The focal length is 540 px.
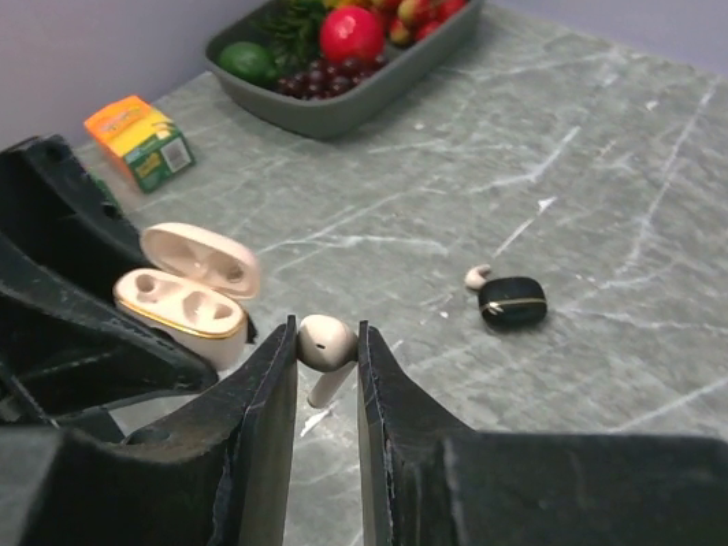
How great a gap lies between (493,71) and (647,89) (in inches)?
6.88

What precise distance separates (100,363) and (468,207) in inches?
15.69

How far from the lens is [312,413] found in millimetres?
416

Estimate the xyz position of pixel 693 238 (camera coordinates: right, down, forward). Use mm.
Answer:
(289, -30, 478)

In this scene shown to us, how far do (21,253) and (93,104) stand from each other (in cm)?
59.5

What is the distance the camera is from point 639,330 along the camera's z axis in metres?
0.429

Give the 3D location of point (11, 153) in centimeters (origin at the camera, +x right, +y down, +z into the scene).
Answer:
(-14.3, -4.8, 21.2)

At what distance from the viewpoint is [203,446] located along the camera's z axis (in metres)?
0.068

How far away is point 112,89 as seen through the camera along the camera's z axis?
70.5 cm

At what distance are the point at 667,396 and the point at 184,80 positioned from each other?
71.6 cm

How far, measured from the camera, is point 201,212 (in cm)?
57.1

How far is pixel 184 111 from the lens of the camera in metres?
0.695

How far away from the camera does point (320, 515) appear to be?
0.369 meters

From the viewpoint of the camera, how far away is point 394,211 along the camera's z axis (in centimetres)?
54.0

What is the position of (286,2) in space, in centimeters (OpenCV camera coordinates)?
(-10.6, -37.2, 73.2)

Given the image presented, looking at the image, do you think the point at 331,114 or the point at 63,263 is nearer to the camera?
the point at 63,263

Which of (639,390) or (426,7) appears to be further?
(426,7)

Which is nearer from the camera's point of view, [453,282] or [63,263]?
[63,263]

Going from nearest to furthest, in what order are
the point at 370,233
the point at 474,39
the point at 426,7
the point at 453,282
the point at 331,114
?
the point at 453,282, the point at 370,233, the point at 331,114, the point at 426,7, the point at 474,39

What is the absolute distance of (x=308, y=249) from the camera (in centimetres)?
52.1

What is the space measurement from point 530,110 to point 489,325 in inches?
11.75

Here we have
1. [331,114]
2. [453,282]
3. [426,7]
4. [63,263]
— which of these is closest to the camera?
[63,263]

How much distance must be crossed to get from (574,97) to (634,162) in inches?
4.71
